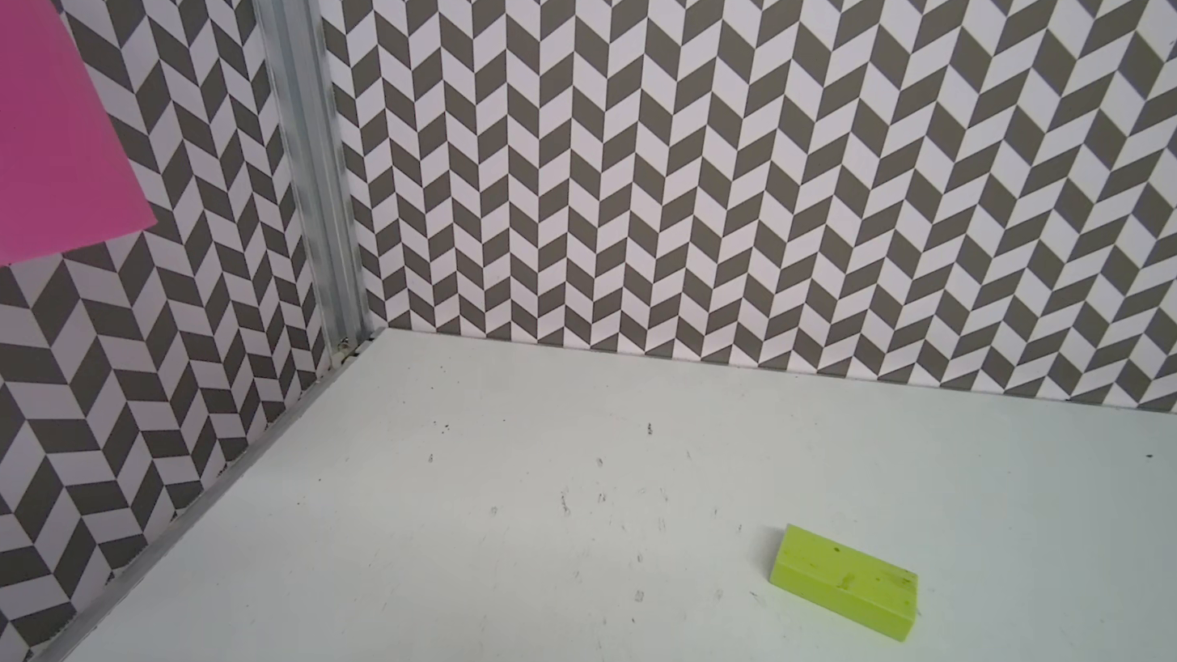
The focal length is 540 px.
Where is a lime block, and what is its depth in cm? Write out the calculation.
Position in the image: (844, 583)
Opposite edges: (835, 612), (859, 552)
Size in the image = sqrt((859 - 835)^2 + (612 - 552)^2) = 65 px
Actual size ≈ 3.2 cm
Depth = focal length * actual size / size in the image = 540 * 3.2 / 65 = 26.6 cm
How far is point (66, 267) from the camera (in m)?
0.29
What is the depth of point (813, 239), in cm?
42.7
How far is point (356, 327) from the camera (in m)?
0.53
